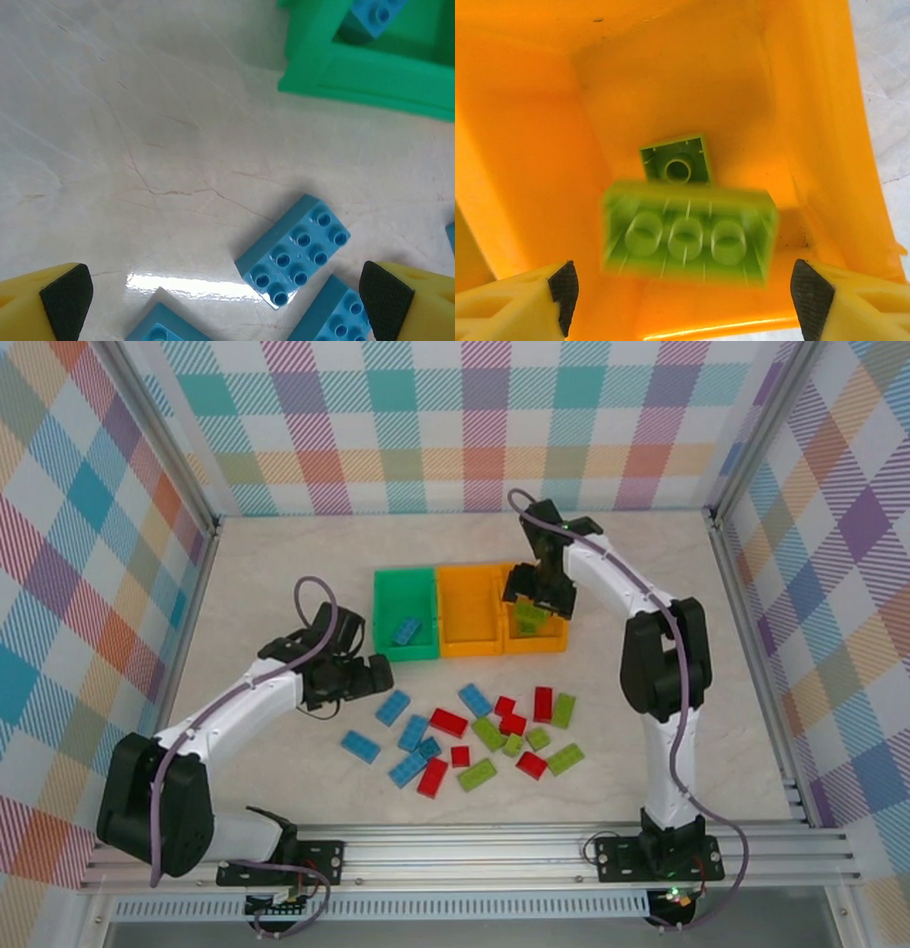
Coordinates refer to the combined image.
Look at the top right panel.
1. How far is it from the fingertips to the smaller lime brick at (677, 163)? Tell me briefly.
Straight-line range from the fingertips to the smaller lime brick at (677, 163): 6 centimeters.
